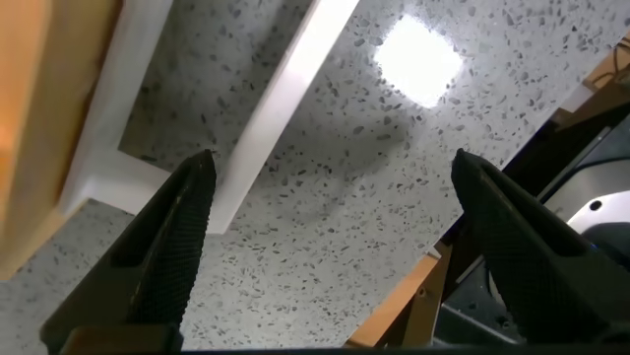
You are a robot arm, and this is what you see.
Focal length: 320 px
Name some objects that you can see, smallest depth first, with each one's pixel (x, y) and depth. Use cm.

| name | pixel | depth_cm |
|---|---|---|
| black metal device | [135, 299] | 6.4 |
| black metal device | [472, 311] | 26.8 |

